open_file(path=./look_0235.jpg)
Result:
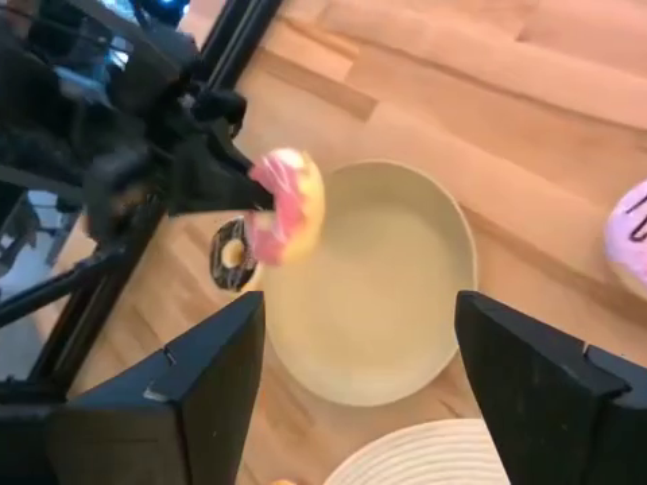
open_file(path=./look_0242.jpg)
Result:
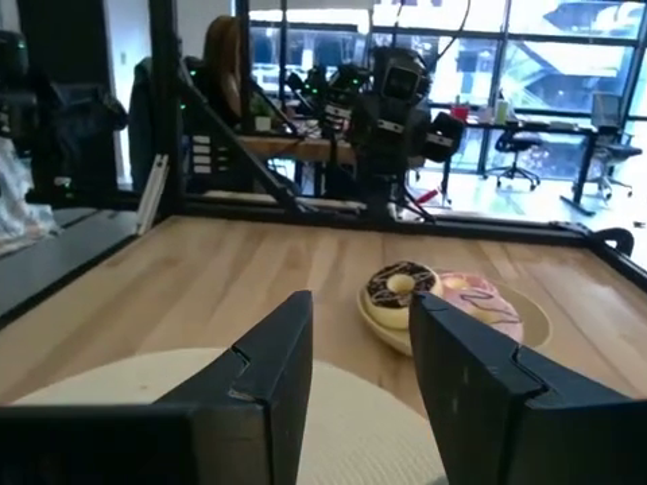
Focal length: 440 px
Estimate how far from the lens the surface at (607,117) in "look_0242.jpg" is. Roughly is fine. About 422 centimeters from the camera.
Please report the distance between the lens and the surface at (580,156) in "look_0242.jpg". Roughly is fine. Estimated at 433 centimeters.
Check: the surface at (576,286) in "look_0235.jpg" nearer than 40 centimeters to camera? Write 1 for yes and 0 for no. 1
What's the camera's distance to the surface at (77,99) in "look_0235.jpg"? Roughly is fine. It's about 31 centimeters away.
